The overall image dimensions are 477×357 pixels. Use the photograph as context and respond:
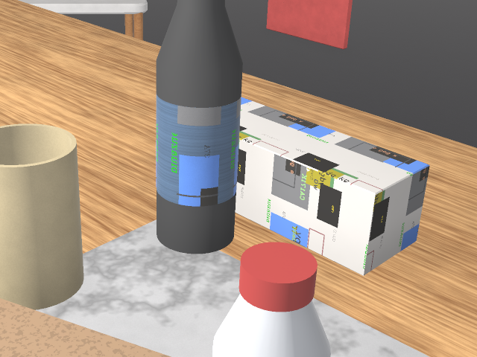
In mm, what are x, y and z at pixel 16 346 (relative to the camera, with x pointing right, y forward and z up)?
(-122, 403, -93)

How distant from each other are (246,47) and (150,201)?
2.91 metres

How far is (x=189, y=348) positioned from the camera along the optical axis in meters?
0.44

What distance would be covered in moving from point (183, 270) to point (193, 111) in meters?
0.11

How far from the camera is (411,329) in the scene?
471 mm

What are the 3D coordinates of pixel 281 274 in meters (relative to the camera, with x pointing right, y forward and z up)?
(0.016, 0.277, -0.037)

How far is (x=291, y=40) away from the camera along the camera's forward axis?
3.60 metres

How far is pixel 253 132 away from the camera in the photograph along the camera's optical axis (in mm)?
583

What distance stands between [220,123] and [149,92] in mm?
373

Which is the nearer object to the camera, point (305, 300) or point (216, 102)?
point (305, 300)

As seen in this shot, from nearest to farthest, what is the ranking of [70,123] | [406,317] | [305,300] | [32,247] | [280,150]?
[305,300] → [32,247] → [406,317] → [280,150] → [70,123]

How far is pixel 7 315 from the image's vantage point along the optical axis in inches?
16.82

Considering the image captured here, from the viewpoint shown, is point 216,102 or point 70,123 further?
point 70,123

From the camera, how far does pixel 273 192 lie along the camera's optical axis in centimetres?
56.1

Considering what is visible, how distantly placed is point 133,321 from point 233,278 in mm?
83

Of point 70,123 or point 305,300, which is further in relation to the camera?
point 70,123

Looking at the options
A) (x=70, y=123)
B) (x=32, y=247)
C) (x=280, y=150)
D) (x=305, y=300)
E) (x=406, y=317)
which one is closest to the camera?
(x=305, y=300)

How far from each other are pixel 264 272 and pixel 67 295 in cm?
24.0

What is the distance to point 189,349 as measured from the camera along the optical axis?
1.448ft

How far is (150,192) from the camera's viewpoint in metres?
0.63

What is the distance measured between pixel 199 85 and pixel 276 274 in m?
0.23

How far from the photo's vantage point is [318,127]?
1.964 feet

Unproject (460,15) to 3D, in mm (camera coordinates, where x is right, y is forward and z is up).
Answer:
(1298, 4278, 958)
